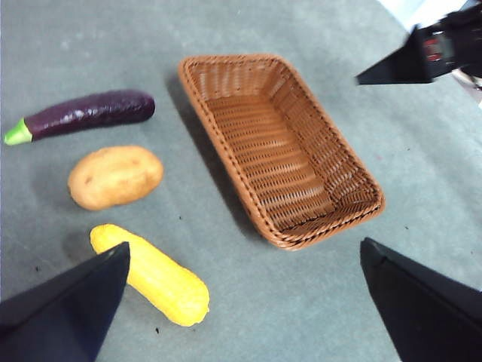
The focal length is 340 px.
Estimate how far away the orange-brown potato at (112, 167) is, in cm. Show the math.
Real size ≈ 6.0 cm
Opposite edges: (108, 147), (122, 204)
Size in pixels = √((122 - 108)² + (204 - 147)²) = 59 px
Distance = focal length × real size / size in pixels = 340 × 6.0 / 59 = 34.6 cm
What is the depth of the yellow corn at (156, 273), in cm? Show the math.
Real size ≈ 13.2 cm
Opposite edges: (100, 224), (204, 316)
Size in pixels = √((204 - 100)² + (316 - 224)²) = 139 px
Distance = focal length × real size / size in pixels = 340 × 13.2 / 139 = 32.3 cm
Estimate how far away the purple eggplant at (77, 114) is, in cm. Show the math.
Real size ≈ 3.6 cm
Opposite edges: (75, 98), (80, 130)
Size in pixels = √((80 - 75)² + (130 - 98)²) = 32 px
Distance = focal length × real size / size in pixels = 340 × 3.6 / 32 = 38.2 cm
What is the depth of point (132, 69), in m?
0.50
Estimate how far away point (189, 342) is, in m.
0.33
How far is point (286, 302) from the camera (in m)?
0.39
